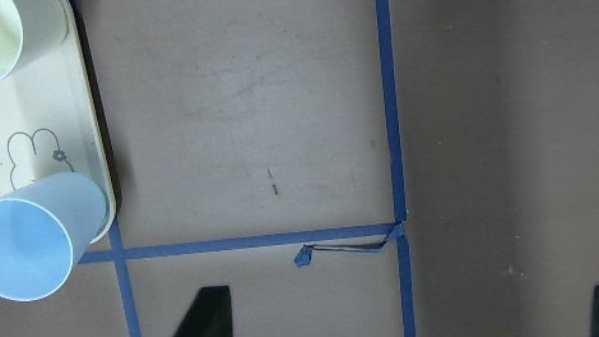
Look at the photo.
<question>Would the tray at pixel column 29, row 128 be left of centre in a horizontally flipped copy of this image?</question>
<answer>No.</answer>
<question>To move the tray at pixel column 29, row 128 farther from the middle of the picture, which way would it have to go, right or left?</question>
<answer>Left.</answer>
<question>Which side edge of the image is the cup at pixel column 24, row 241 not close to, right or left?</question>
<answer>Right.</answer>
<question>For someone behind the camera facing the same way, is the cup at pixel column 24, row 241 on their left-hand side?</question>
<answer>Yes.</answer>
